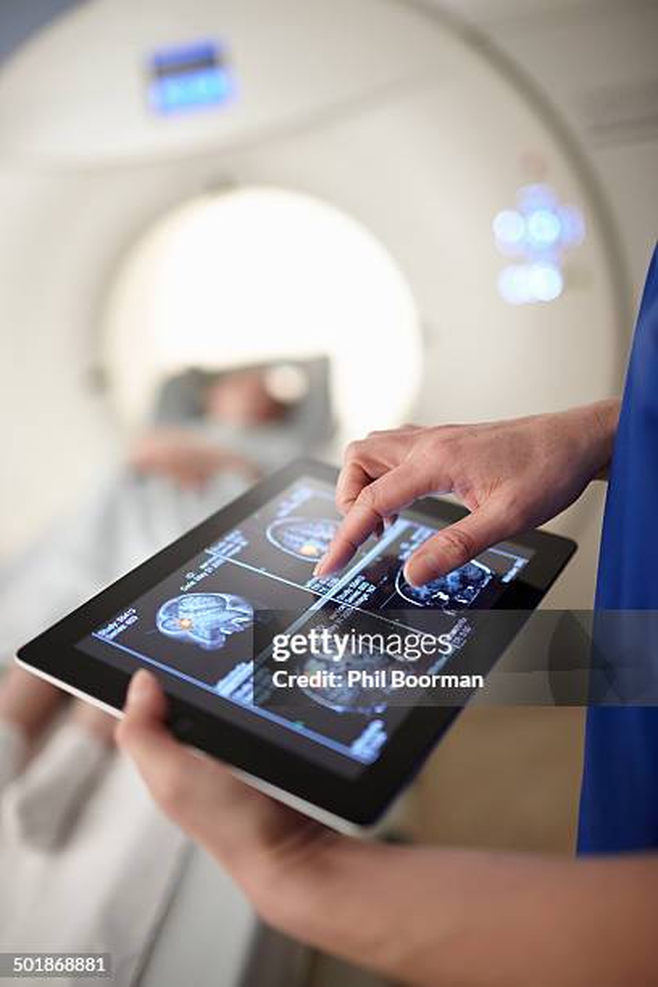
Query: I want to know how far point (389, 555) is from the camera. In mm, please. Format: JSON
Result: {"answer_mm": 626}
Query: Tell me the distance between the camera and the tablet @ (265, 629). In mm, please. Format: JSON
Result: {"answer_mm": 578}
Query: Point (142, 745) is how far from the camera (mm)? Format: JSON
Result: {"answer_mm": 519}
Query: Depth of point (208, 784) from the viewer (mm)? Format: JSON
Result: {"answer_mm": 518}
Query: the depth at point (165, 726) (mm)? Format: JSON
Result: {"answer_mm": 532}
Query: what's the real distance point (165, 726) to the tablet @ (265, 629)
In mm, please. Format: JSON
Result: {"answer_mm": 72}
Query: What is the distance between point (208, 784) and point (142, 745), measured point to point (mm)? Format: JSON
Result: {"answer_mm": 32}
